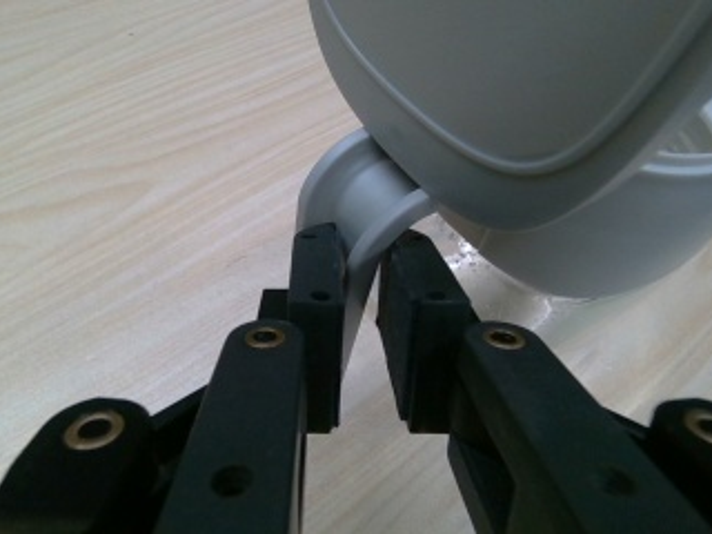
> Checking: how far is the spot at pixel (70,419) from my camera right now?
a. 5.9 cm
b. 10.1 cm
a
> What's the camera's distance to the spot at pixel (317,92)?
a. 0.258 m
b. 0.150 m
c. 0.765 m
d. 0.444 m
a
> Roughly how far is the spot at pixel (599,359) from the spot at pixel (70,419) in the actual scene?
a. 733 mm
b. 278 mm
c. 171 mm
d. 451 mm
c
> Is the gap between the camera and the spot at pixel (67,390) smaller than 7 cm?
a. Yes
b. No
b
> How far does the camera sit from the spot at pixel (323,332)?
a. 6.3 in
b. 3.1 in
b
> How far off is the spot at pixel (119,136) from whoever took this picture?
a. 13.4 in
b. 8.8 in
b
